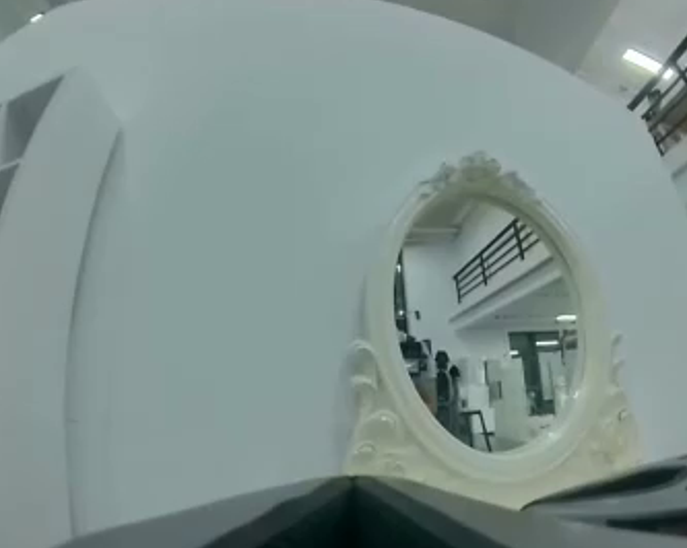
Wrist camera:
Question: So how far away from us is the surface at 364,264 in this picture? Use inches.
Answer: Depth: 25.8 in.

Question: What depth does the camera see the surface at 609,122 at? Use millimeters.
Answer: Estimated at 877 mm.

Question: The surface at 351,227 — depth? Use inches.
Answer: Roughly 27.1 in.

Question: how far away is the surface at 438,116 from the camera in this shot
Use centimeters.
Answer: Its depth is about 82.1 cm.

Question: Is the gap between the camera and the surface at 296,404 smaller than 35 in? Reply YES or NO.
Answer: YES

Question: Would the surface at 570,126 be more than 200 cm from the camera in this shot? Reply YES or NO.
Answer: NO

